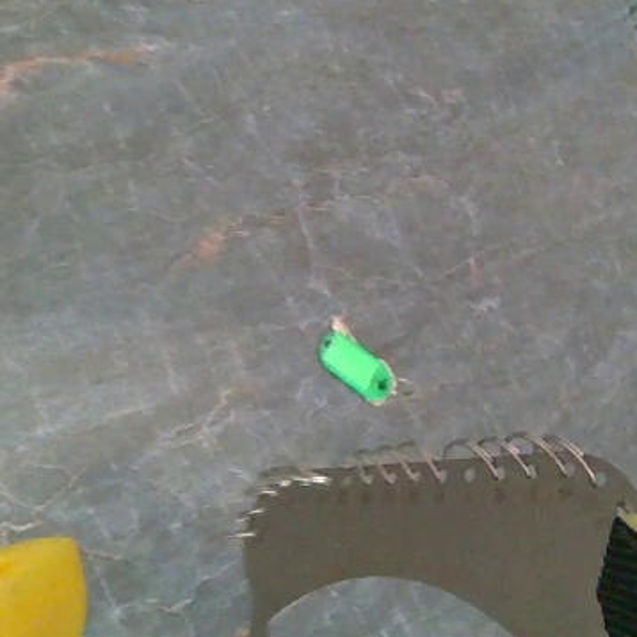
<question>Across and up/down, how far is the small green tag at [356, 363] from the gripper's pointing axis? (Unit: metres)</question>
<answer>It's 0.008 m right and 0.123 m down.</answer>
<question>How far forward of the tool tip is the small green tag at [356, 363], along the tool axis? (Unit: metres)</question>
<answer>Looks like 0.250 m.</answer>
